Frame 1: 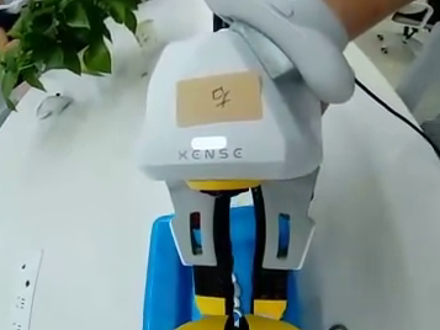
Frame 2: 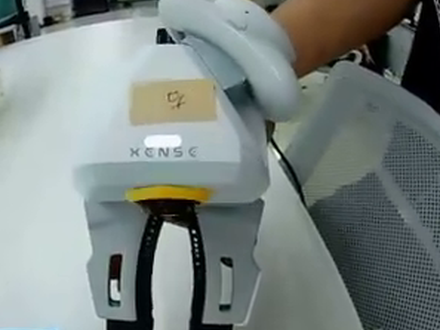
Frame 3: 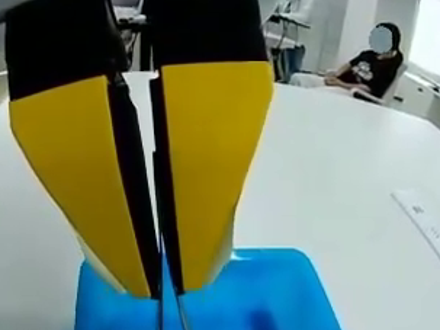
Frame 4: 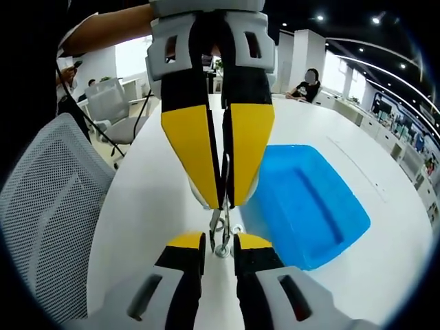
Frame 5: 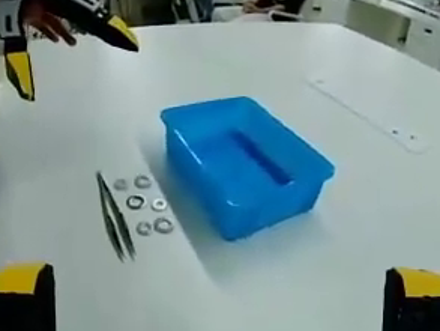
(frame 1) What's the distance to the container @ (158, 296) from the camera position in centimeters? 19.6 cm
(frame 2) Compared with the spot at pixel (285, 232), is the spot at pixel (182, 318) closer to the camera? yes
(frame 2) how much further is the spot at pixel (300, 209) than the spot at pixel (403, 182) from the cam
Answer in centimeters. 5.6 cm
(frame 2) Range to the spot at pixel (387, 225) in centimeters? 29.0 cm
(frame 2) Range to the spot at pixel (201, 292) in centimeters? 14.5 cm
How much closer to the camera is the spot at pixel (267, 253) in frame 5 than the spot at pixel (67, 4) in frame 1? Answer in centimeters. 7.6 cm
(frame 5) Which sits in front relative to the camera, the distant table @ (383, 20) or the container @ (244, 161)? the container
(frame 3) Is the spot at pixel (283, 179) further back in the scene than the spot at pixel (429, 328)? yes
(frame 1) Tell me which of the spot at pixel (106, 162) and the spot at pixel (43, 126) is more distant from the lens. the spot at pixel (43, 126)
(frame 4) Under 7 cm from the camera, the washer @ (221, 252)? no
